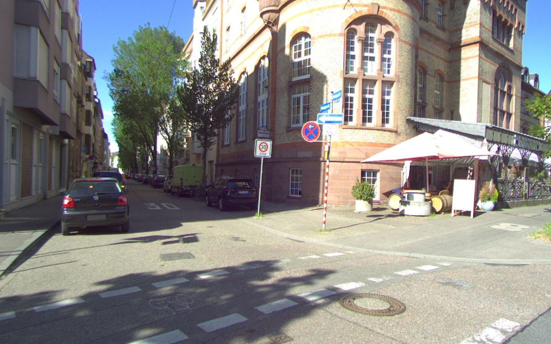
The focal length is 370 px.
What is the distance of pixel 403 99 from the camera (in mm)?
18834

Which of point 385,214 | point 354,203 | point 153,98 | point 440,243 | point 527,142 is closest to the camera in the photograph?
point 440,243

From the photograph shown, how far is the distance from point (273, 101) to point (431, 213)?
11441 mm

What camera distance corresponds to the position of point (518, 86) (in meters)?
29.4

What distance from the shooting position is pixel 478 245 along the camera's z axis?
858 cm

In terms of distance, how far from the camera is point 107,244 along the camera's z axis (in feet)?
26.6

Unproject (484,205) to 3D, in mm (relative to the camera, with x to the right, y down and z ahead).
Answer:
(8949, 1382, 15588)

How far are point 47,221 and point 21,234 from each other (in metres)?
2.35

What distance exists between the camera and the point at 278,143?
21015mm

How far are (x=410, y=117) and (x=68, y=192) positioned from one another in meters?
16.2

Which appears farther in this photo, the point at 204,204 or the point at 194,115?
the point at 194,115

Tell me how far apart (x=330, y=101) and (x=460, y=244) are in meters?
11.0

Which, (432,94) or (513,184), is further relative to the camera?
(432,94)

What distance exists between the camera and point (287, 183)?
64.8 feet

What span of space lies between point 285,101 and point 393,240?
1247cm

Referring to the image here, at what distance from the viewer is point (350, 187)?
59.1 ft

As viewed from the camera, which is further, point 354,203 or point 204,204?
point 204,204

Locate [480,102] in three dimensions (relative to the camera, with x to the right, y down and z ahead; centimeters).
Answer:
(1385, -454, 2473)

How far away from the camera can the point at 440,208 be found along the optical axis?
14244 millimetres

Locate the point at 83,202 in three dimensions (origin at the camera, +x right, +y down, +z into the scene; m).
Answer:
(-4.84, 0.74, 9.25)

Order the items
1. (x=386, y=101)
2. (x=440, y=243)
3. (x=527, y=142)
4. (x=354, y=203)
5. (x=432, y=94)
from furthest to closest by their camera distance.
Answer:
(x=432, y=94), (x=386, y=101), (x=527, y=142), (x=354, y=203), (x=440, y=243)

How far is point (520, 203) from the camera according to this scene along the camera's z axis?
1844 centimetres

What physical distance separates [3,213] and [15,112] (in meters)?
4.19
